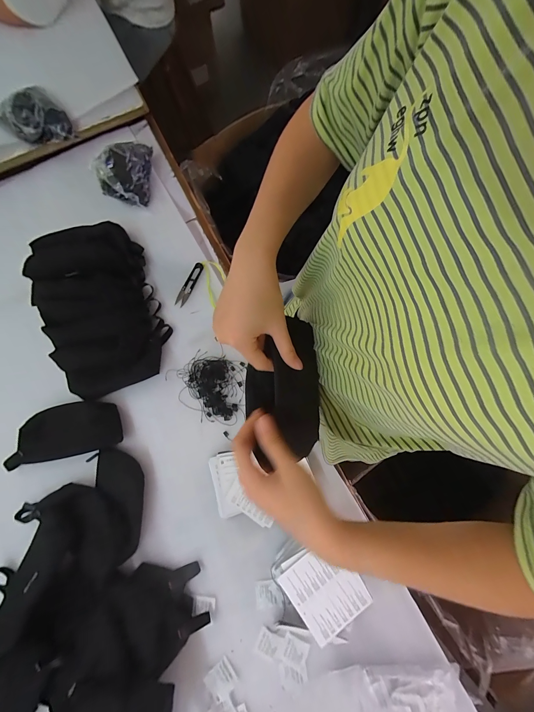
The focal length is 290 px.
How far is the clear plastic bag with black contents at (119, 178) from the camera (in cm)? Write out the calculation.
Edge pixels: (132, 141), (132, 206)
Actual size: about 14.5 cm
Apparent size = 206 - 141 = 65 px
Distance from the camera = focal length * actual size / apparent size = 290 * 14.5 / 65 = 64.7 cm
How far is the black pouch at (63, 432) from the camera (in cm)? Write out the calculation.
Edge pixels: (3, 462), (123, 435)
Actual size: about 23.2 cm
Apparent size = sqrt((123 - 3)^2 + (462 - 435)^2) = 123 px
Distance from the camera = focal length * actual size / apparent size = 290 * 23.2 / 123 = 54.7 cm
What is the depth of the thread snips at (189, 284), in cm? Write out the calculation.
Edge pixels: (201, 263), (179, 304)
Actual size: about 10.1 cm
Apparent size = sqrt((201 - 179)^2 + (304 - 263)^2) = 47 px
Distance from the camera = focal length * actual size / apparent size = 290 * 10.1 / 47 = 62.3 cm
